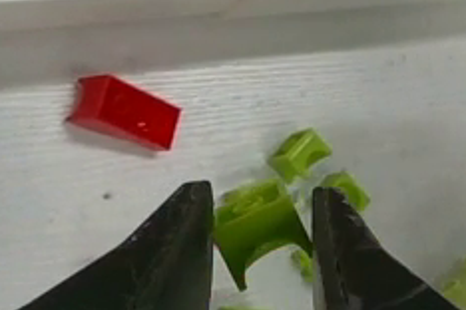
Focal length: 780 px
How wide does the hand have to open to take the loose red lego located at (124, 108)? ~19 mm.
Camera-wise, the loose red lego located at (124, 108) or the green arched lego located at (251, 231), which is closer? The green arched lego.
How much distance lies between the loose red lego located at (124, 108) and the green arched lego located at (251, 231), point to point? ~121 mm.
